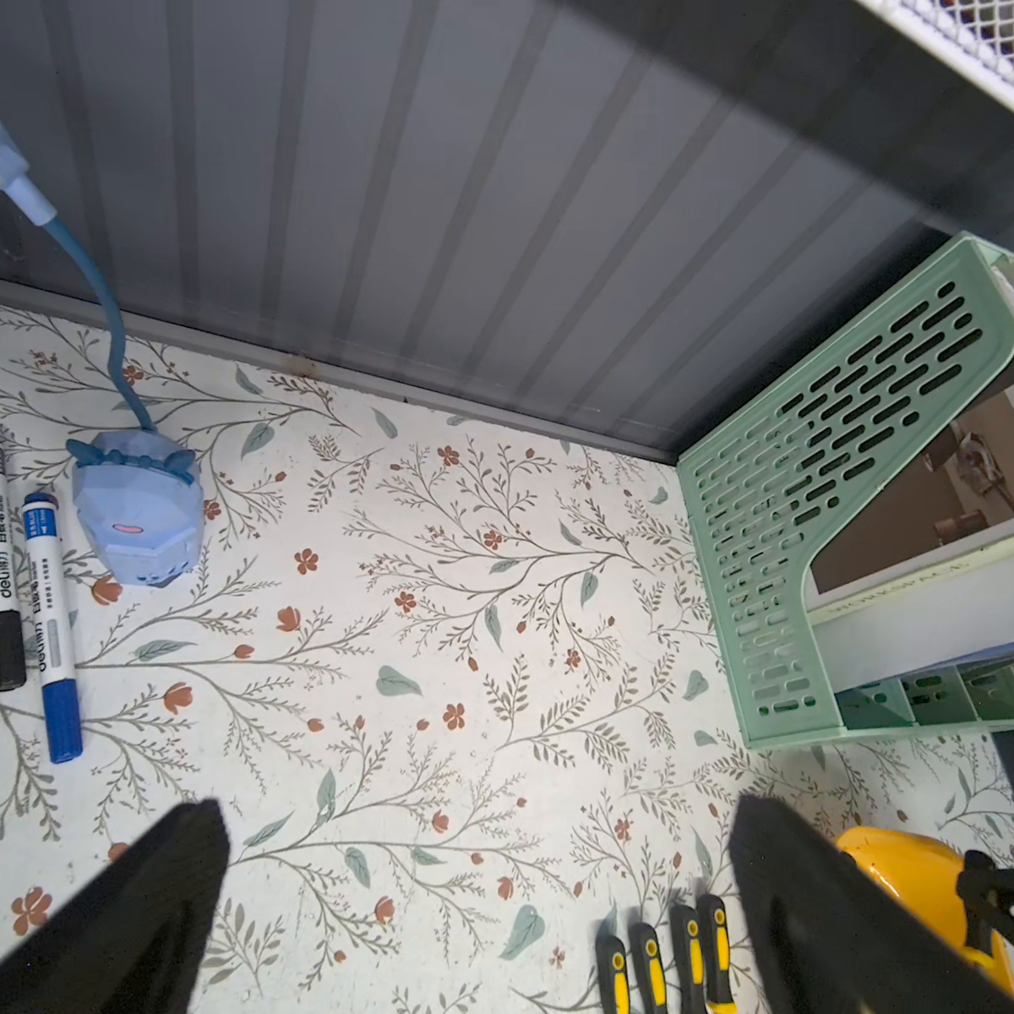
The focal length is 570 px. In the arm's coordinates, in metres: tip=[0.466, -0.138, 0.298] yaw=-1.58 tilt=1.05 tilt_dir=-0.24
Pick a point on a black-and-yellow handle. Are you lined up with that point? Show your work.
Black-and-yellow handle: at (711, 910)
Spot straight below the gripper: (284, 855)
Error right in the image ≈ 0.280 m
Error up in the image ≈ -0.028 m
Image right, in the arm's axes = (cos(yaw), sin(yaw)) = (cos(-1.58), sin(-1.58)) = (-0.009, -1.000)
Image up, in the arm's axes = (-sin(yaw), cos(yaw)) = (1.000, -0.009)
Move = error right * image right + error up * image up = 0.280 * (-0.009, -1.000) + (-0.028) * (1.000, -0.009) = (-0.031, -0.280) m
New position = tip + move = (0.466, -0.138) + (-0.031, -0.280) = (0.435, -0.418) m
Distance to move = sqrt((-0.031)^2 + (-0.280)^2) = 0.282 m
Lined up (within 0.02 m)? 0.282 >= 0.02, so no
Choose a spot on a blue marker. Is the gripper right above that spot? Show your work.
Blue marker: at (51, 618)
Spot straight below the gripper: (284, 855)
Error right in the image ≈ -0.140 m
Error up in the image ≈ 0.103 m
Image right, in the arm's axes = (cos(yaw), sin(yaw)) = (cos(-1.58), sin(-1.58)) = (-0.009, -1.000)
Image up, in the arm's axes = (-sin(yaw), cos(yaw)) = (1.000, -0.009)
Move = error right * image right + error up * image up = -0.140 * (-0.009, -1.000) + 0.103 * (1.000, -0.009) = (0.104, 0.139) m
New position = tip + move = (0.466, -0.138) + (0.104, 0.139) = (0.570, 0.001) m
Distance to move = sqrt(0.104^2 + 0.139^2) = 0.174 m
Lined up (within 0.02 m)? 0.174 >= 0.02, so no
